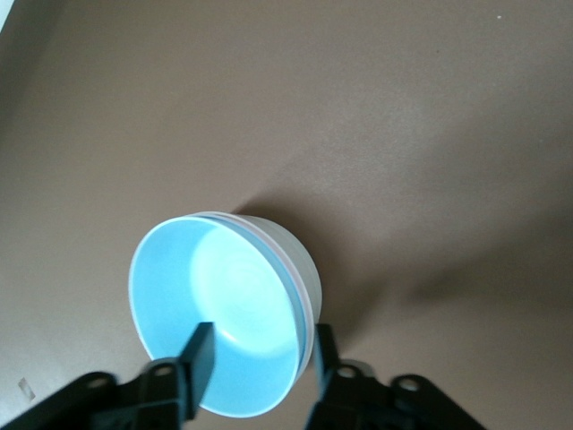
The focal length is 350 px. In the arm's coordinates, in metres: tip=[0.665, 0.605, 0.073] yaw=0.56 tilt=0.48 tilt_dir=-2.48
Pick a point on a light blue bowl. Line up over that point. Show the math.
Light blue bowl: pixel (201, 268)
Spot straight below the gripper: (314, 297)
Gap right in the picture ≈ -0.088 m
Gap up in the picture ≈ 0.008 m
Picture right, in the arm's axes = (cos(yaw), sin(yaw)) = (cos(0.56), sin(0.56)) = (0.847, 0.531)
Picture up, in the arm's axes = (-sin(yaw), cos(yaw)) = (-0.531, 0.847)
Move = gap right × picture right + gap up × picture up = -0.088 × (0.847, 0.531) + 0.008 × (-0.531, 0.847) = (-0.079, -0.040) m
Goal = tip + move = (0.665, 0.605) + (-0.079, -0.040) = (0.586, 0.565) m
Distance to move = √((-0.079)² + (-0.040)²) = 0.089 m
Lined up before the move (within 0.02 m)? 0.089 ≥ 0.02, so no
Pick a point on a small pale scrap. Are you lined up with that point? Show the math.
Small pale scrap: pixel (22, 384)
Spot straight below the gripper: (314, 297)
Gap right in the picture ≈ -0.400 m
Gap up in the picture ≈ -0.190 m
Picture right, in the arm's axes = (cos(yaw), sin(yaw)) = (cos(0.56), sin(0.56)) = (0.847, 0.531)
Picture up, in the arm's axes = (-sin(yaw), cos(yaw)) = (-0.531, 0.847)
Move = gap right × picture right + gap up × picture up = -0.400 × (0.847, 0.531) + (-0.190) × (-0.531, 0.847) = (-0.238, -0.373) m
Goal = tip + move = (0.665, 0.605) + (-0.238, -0.373) = (0.427, 0.232) m
Distance to move = √((-0.238)² + (-0.373)²) = 0.442 m
Lined up (within 0.02 m)? 0.442 ≥ 0.02, so no
